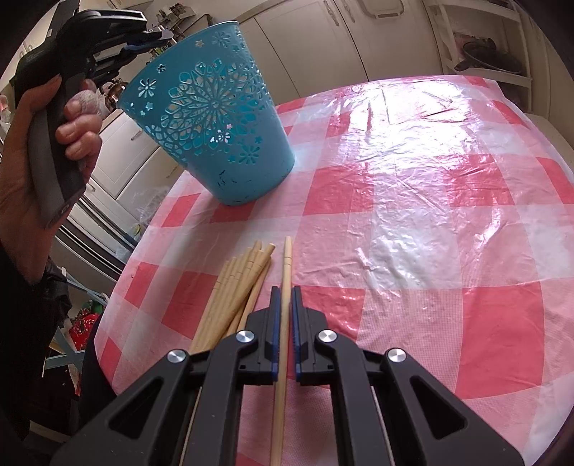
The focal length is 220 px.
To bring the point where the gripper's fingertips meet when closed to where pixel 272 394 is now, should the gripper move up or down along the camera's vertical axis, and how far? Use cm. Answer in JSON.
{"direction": "down", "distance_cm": 4.9}

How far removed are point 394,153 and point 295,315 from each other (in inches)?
6.18

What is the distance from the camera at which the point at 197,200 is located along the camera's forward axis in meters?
0.273

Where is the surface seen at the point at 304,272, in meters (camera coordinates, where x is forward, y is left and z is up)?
(0.140, -0.011, -0.021)

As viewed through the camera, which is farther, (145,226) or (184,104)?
(145,226)

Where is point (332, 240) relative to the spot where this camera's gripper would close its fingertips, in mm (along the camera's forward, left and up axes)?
(16, -29, 36)

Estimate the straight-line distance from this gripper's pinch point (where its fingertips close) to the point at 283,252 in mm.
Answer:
40

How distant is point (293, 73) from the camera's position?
87.0cm

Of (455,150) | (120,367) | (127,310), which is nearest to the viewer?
(455,150)

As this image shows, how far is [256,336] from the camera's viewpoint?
3.06 inches

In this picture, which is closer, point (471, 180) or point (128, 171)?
point (471, 180)

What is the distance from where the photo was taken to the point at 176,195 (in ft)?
1.023

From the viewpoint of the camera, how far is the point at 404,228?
124 mm

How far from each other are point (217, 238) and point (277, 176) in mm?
83

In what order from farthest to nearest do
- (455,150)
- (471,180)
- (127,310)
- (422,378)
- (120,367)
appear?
1. (127,310)
2. (120,367)
3. (455,150)
4. (471,180)
5. (422,378)

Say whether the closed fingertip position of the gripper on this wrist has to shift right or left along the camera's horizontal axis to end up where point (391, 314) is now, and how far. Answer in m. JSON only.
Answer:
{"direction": "right", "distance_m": 0.053}

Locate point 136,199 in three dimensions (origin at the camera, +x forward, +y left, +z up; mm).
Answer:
(917, 766, 207)

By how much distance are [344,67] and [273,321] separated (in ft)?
3.612

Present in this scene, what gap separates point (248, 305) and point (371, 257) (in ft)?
0.272

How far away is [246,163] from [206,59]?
0.097 meters

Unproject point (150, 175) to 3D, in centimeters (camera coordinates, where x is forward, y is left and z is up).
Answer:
(106.2, 78.8, 37.5)

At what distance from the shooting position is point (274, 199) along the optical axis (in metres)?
0.199

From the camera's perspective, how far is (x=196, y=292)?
0.570 feet

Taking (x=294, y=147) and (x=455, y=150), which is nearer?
(x=455, y=150)

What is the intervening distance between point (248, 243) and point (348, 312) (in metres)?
0.101

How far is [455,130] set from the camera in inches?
5.67

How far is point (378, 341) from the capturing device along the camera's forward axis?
94 millimetres
